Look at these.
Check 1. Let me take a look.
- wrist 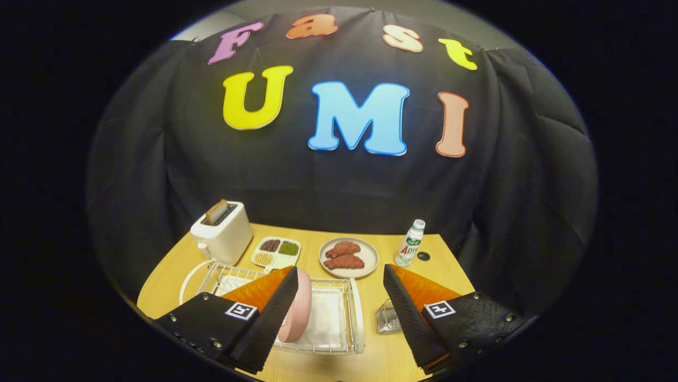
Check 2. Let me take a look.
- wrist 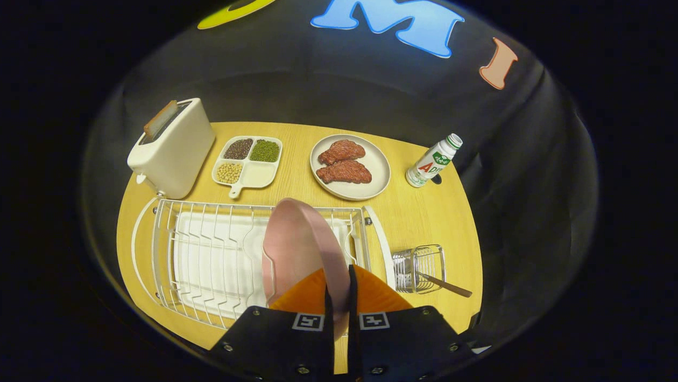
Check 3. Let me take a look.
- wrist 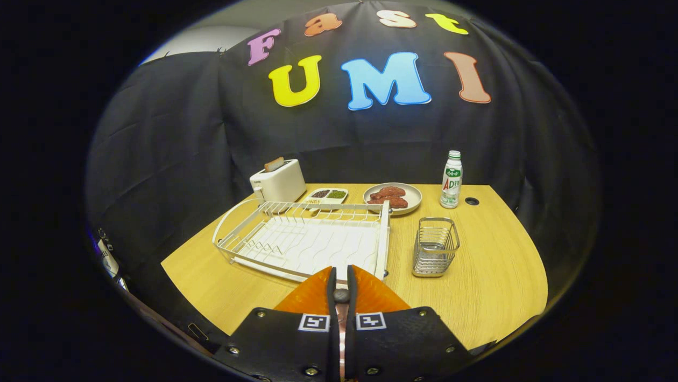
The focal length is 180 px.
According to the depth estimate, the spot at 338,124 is 70.6 cm from the camera.
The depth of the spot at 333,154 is 77.6 cm.
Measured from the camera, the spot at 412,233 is 40.1 cm away.
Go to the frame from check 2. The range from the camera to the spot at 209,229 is 27.0 cm.
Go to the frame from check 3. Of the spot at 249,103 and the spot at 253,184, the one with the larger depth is the spot at 249,103.
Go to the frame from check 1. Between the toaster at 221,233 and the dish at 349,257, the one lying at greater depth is the dish.
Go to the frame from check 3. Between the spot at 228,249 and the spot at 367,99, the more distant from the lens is the spot at 367,99.
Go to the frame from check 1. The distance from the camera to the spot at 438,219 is 69.4 cm.
